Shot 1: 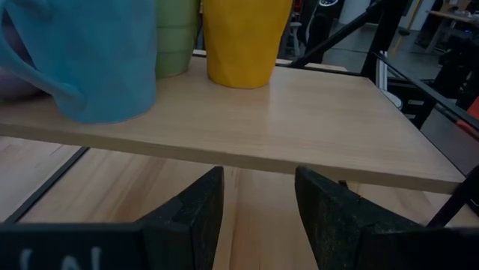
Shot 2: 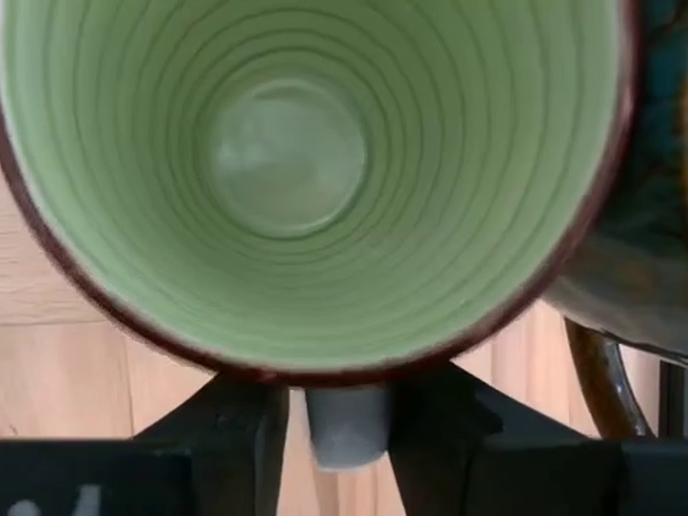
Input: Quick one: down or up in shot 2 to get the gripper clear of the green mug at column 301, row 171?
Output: down
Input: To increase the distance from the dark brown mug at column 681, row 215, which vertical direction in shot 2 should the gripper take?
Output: down
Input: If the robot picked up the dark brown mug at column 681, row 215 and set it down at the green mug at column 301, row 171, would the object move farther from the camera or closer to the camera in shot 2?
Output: farther
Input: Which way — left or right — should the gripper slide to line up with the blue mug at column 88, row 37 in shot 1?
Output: left
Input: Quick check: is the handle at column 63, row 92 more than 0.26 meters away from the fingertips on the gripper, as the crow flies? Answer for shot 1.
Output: Nope
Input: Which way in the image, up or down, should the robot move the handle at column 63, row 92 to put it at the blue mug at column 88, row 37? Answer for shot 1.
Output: up
